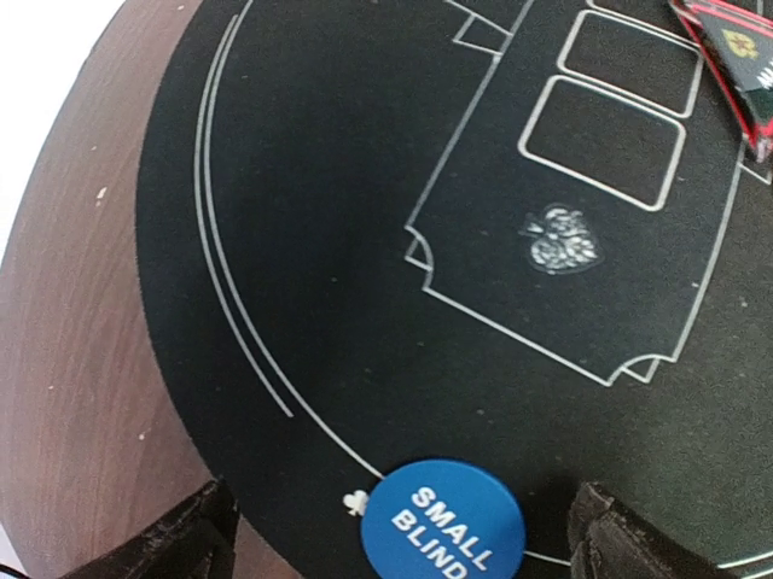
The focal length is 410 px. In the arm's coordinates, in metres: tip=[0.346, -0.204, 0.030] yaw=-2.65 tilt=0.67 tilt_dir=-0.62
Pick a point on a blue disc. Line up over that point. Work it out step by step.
Blue disc: pixel (442, 524)
Going straight down, the gripper lands at: (421, 494)
Gap right in the picture: about 0.007 m
Gap up in the picture: about -0.008 m
Picture right, in the arm's axes = (cos(yaw), sin(yaw)) = (cos(-2.65), sin(-2.65)) = (-0.882, -0.472)
Picture up, in the arm's axes = (-sin(yaw), cos(yaw)) = (0.472, -0.882)
Move = gap right * picture right + gap up * picture up = 0.007 * (-0.882, -0.472) + (-0.008) * (0.472, -0.882) = (-0.010, 0.004) m
Target = tip + move = (0.346, -0.204) + (-0.010, 0.004) = (0.336, -0.200) m
Distance to move = sqrt((-0.010)^2 + 0.004^2) = 0.011 m
Lined up before moving (within 0.02 m)? 0.011 < 0.02, so yes
